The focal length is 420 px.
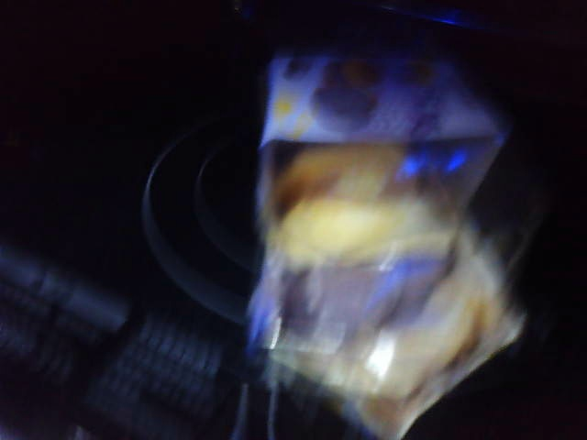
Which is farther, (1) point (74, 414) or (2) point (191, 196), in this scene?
(2) point (191, 196)

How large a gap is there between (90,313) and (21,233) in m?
0.052

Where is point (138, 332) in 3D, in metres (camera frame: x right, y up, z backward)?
(-0.051, -0.036, -0.134)

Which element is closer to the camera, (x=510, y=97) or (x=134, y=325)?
(x=134, y=325)

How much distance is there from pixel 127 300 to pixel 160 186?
2.40 inches

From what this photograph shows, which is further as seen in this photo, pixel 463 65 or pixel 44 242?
pixel 463 65

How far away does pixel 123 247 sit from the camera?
161mm

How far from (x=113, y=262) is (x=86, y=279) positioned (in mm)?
10

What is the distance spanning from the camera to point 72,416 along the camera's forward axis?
0.113 m

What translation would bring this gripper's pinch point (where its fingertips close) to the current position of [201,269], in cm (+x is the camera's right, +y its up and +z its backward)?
(-2.8, 1.8, -6.1)

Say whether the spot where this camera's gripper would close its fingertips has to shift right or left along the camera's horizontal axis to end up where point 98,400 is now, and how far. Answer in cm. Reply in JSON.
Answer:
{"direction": "left", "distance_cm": 4.7}

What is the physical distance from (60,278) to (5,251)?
0.026m

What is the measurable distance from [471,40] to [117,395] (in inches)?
9.98

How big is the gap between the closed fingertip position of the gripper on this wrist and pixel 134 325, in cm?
6.0

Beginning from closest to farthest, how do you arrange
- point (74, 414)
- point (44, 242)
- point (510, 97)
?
point (74, 414) < point (44, 242) < point (510, 97)

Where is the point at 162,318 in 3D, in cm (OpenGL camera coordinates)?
(-4.5, -3.3, -13.8)

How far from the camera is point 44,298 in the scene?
141 mm

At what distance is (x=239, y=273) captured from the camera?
15.6 centimetres

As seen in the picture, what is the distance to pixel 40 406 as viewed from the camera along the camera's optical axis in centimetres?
11.5

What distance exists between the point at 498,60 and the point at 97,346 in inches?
9.82

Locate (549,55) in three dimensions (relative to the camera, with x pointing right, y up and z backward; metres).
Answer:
(0.142, 0.093, -0.237)

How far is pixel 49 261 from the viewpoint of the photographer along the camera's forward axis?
15.2cm

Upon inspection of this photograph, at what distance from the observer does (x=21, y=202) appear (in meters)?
0.173

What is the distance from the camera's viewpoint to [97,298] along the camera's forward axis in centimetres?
14.2

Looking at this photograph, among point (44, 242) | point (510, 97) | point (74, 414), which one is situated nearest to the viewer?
point (74, 414)

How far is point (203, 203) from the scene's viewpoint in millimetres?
182
